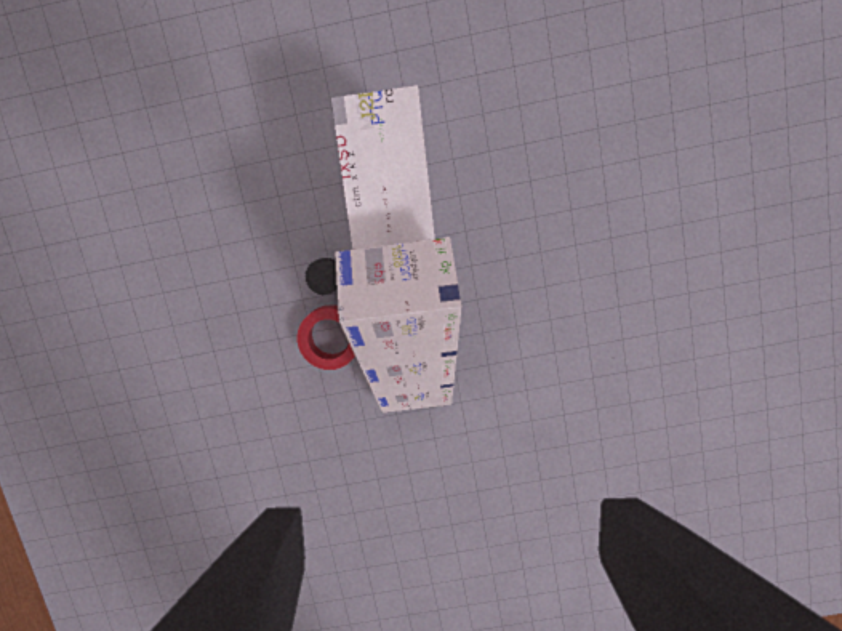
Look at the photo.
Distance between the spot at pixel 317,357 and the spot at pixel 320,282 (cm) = 5.9
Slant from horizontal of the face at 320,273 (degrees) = 0
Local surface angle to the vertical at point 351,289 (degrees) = 56
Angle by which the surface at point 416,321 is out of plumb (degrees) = 35
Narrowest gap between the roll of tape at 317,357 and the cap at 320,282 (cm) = 1.0
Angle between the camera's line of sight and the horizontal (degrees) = 80
